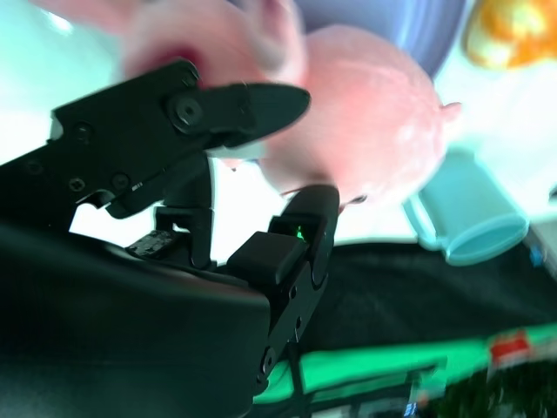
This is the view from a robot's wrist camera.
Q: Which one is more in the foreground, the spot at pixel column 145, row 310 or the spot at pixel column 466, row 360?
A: The spot at pixel column 145, row 310.
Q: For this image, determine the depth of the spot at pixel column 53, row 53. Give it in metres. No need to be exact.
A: 0.21 meters.
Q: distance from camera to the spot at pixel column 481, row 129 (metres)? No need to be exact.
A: 0.34 meters.
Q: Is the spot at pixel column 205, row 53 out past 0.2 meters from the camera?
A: No.
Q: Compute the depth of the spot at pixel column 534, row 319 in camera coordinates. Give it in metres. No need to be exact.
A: 0.79 meters.
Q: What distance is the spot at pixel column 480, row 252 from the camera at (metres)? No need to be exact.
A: 0.35 meters.
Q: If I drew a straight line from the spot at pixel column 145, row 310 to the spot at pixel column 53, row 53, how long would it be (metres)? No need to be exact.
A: 0.22 meters.
